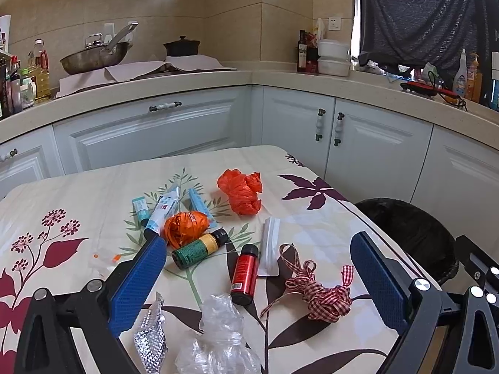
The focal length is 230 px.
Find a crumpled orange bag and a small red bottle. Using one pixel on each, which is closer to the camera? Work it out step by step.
Crumpled orange bag: at (241, 192), depth: about 31.2 cm
Small red bottle: at (245, 271), depth: about 20.9 cm
Depths: 20.9 < 31.2
Closer to the camera: small red bottle
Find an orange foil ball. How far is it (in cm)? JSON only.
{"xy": [184, 227], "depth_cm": 24.9}
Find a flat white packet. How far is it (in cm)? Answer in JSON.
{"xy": [270, 247], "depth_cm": 25.5}
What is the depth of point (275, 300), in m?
0.201
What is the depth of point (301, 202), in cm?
35.8
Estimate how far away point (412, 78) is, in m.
0.880
